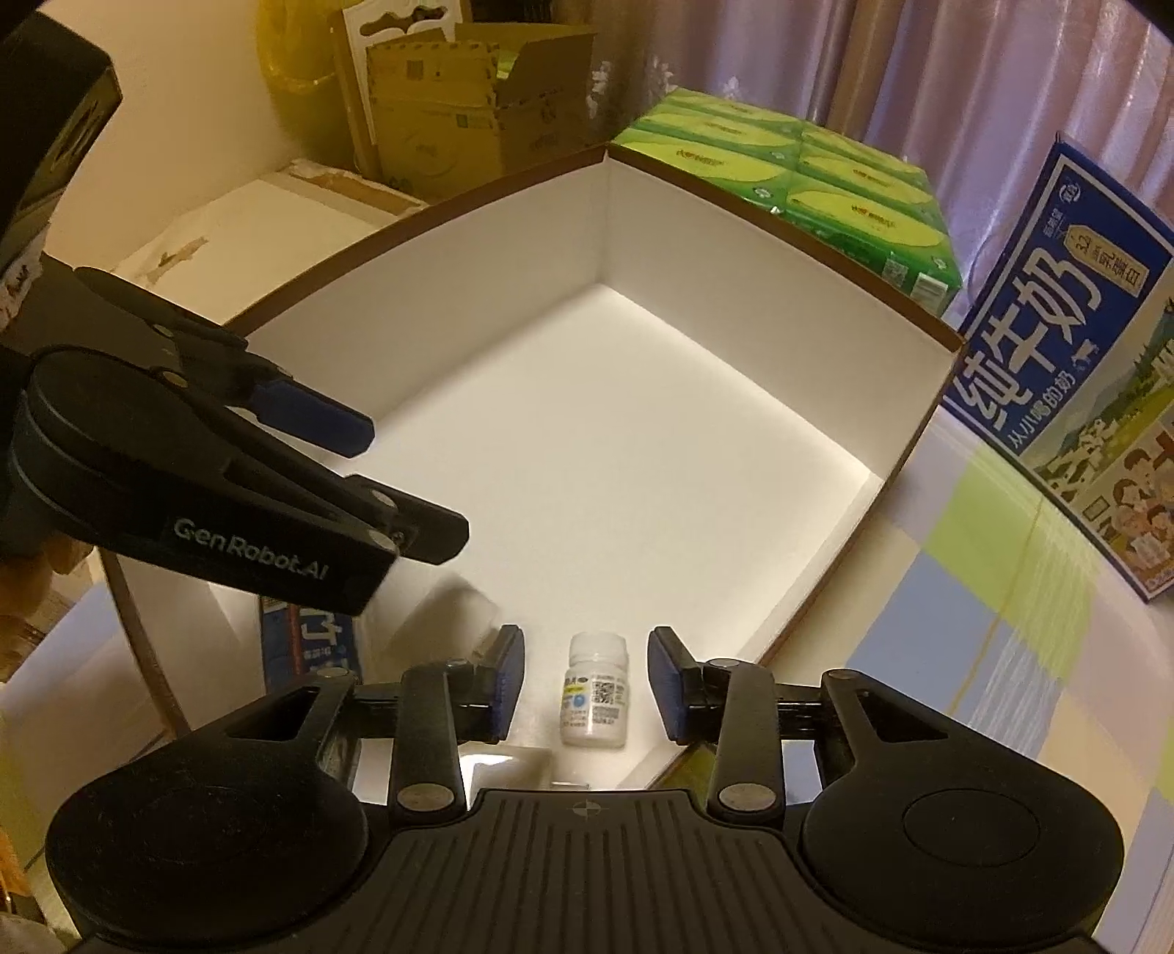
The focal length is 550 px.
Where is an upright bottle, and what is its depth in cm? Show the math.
Pixel: (596, 690)
Edges: (562, 688), (629, 692)
Size in the image = √((629 − 562)² + (692 − 688)²) = 67 px
Physical size ≈ 2.9 cm
Distance = focal length × physical size / size in the image = 550 × 2.9 / 67 = 23.8 cm
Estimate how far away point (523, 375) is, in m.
0.338
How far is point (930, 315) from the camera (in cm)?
22.1
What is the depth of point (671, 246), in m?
0.315
